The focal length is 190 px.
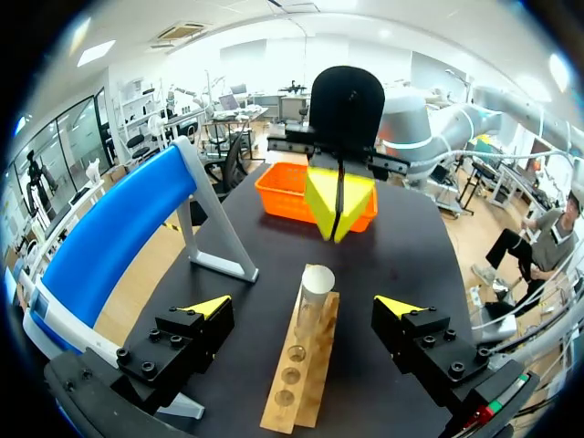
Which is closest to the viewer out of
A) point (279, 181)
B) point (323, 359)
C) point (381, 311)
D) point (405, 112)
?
point (381, 311)

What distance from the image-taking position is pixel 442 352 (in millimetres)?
41

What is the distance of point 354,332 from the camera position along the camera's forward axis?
0.950ft

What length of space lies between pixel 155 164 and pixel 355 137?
0.699 ft

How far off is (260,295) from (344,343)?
17.4 cm

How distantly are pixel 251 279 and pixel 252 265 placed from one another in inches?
1.18

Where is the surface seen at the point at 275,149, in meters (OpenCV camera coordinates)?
(-0.025, -0.076, 0.173)

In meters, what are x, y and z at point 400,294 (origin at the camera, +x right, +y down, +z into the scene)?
(0.200, 0.133, 0.340)

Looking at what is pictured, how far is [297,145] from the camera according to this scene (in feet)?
0.55

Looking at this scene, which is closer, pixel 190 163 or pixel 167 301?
pixel 190 163

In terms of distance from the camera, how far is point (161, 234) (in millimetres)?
1482

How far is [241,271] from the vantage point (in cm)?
35.8

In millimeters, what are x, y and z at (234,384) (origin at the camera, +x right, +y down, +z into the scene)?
(-102, 242, 214)

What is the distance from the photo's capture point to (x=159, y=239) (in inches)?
56.43

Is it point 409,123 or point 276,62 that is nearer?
point 409,123

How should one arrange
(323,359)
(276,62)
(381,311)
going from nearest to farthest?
(381,311) → (323,359) → (276,62)

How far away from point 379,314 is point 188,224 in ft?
1.10

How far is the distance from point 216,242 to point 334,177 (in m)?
0.39

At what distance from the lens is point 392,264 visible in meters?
0.40

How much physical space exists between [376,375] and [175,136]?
3.21 metres

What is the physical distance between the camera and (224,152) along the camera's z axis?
1946 mm

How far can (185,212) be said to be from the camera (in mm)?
283

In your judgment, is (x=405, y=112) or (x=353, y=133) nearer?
(x=353, y=133)
